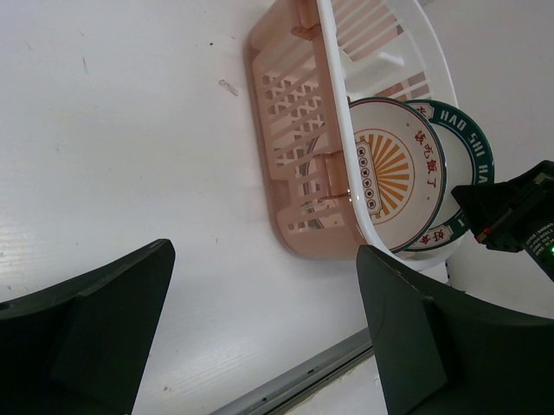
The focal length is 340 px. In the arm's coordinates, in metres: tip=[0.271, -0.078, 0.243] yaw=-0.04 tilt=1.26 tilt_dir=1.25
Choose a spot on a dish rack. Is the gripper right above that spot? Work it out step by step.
Dish rack: pixel (318, 55)
Where the gripper would land: (110, 276)
Gap right in the picture ≈ 0.127 m
Gap up in the picture ≈ 0.222 m
Picture right, in the arm's axes = (cos(yaw), sin(yaw)) = (cos(-0.04), sin(-0.04)) = (0.999, -0.040)
Picture up, in the arm's axes = (-sin(yaw), cos(yaw)) = (0.040, 0.999)
Move = gap right · picture right + gap up · picture up = 0.127 · (0.999, -0.040) + 0.222 · (0.040, 0.999) = (0.136, 0.217) m
Goal = tip + move = (0.271, -0.078) + (0.136, 0.217) = (0.407, 0.139) m
Length of the move = √(0.136² + 0.217²) = 0.256 m
Lined up (within 0.02 m)? 0.256 ≥ 0.02, so no
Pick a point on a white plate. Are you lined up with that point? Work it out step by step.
White plate: pixel (401, 157)
Where the gripper would land: (110, 276)
Gap right in the picture ≈ 0.262 m
Gap up in the picture ≈ 0.148 m
Picture right, in the arm's axes = (cos(yaw), sin(yaw)) = (cos(-0.04), sin(-0.04)) = (0.999, -0.040)
Picture up, in the arm's axes = (-sin(yaw), cos(yaw)) = (0.040, 0.999)
Move = gap right · picture right + gap up · picture up = 0.262 · (0.999, -0.040) + 0.148 · (0.040, 0.999) = (0.268, 0.137) m
Goal = tip + move = (0.271, -0.078) + (0.268, 0.137) = (0.539, 0.059) m
Length of the move = √(0.268² + 0.137²) = 0.301 m
Lined up (within 0.02 m)? 0.301 ≥ 0.02, so no
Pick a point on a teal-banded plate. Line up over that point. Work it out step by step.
Teal-banded plate: pixel (470, 162)
Where the gripper would land: (110, 276)
Gap right in the picture ≈ 0.327 m
Gap up in the picture ≈ 0.143 m
Picture right, in the arm's axes = (cos(yaw), sin(yaw)) = (cos(-0.04), sin(-0.04)) = (0.999, -0.040)
Picture up, in the arm's axes = (-sin(yaw), cos(yaw)) = (0.040, 0.999)
Move = gap right · picture right + gap up · picture up = 0.327 · (0.999, -0.040) + 0.143 · (0.040, 0.999) = (0.332, 0.130) m
Goal = tip + move = (0.271, -0.078) + (0.332, 0.130) = (0.603, 0.052) m
Length of the move = √(0.332² + 0.130²) = 0.357 m
Lined up before the move (within 0.02 m)? 0.357 ≥ 0.02, so no
